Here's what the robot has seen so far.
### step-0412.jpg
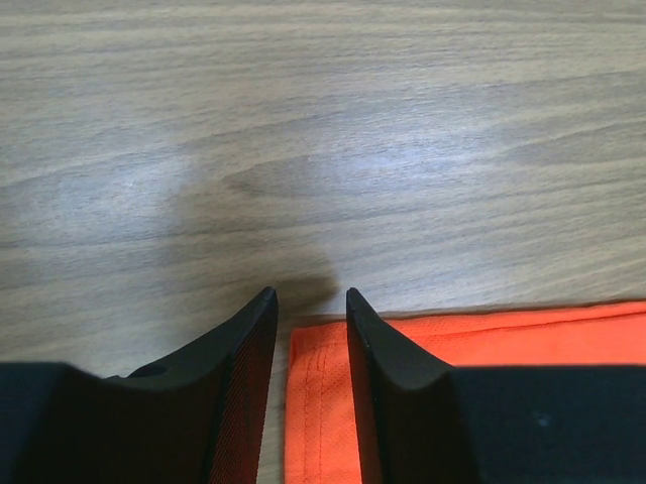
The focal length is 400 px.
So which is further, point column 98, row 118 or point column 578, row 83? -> Point column 578, row 83.
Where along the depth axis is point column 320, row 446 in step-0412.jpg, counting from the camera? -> 17.0 cm.
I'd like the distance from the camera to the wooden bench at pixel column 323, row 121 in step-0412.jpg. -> 14.4 cm.
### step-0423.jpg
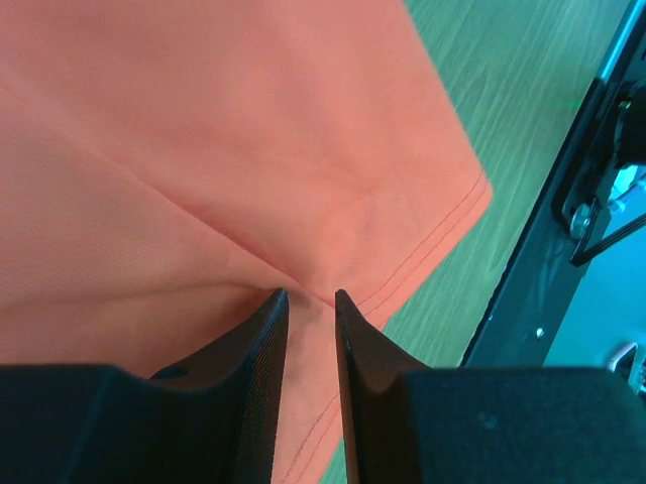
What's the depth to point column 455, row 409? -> 3.1 cm.
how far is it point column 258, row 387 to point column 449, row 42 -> 18.1 cm.
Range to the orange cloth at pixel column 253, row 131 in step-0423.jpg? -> 13.7 cm.
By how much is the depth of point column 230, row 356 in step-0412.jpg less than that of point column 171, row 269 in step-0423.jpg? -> 3.3 cm.
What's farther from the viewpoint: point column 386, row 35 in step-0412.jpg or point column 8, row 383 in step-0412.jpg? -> Point column 386, row 35 in step-0412.jpg.
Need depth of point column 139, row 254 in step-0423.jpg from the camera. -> 11.0 cm.
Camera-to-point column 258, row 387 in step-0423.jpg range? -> 8.9 cm.
